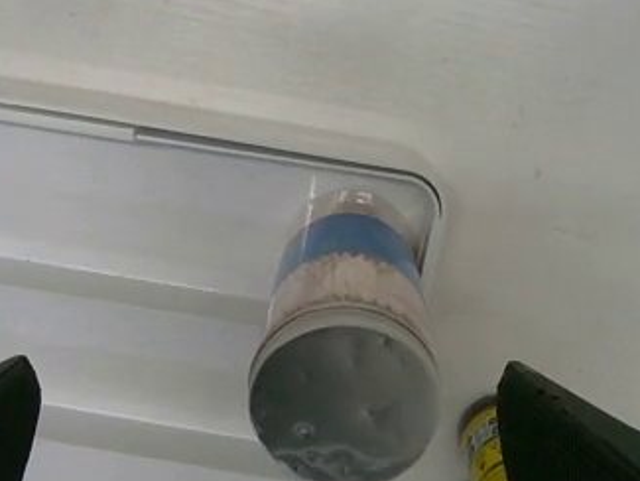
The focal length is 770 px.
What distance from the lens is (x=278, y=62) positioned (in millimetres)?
350

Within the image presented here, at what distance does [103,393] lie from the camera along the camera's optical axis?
397 mm

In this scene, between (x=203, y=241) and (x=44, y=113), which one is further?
(x=203, y=241)

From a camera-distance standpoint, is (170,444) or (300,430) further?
(170,444)

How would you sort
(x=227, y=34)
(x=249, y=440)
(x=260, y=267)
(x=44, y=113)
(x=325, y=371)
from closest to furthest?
1. (x=325, y=371)
2. (x=44, y=113)
3. (x=227, y=34)
4. (x=260, y=267)
5. (x=249, y=440)

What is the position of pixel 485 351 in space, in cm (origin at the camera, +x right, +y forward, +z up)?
(8.2, 38.5, -5.6)

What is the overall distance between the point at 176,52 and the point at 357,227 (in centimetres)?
12.2

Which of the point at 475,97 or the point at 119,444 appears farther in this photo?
the point at 119,444

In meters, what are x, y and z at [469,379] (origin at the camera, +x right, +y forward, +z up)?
(0.076, 0.390, -0.071)

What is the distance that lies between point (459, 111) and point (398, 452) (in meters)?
0.177

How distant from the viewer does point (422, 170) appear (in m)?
0.317

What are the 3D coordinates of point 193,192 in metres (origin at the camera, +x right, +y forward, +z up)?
(-0.059, 0.363, 0.022)

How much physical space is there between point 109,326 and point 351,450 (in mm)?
196

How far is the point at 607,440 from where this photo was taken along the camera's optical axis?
0.101m

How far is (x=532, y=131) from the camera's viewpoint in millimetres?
353

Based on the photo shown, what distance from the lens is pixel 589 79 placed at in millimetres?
345

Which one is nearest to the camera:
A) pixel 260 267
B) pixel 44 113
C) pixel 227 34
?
pixel 44 113

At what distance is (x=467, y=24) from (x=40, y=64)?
0.193 metres

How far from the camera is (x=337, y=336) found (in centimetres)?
21.9

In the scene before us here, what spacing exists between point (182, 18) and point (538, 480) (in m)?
0.280

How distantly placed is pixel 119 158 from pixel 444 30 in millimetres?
157

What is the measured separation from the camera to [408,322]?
234mm

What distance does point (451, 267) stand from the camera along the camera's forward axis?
0.373m
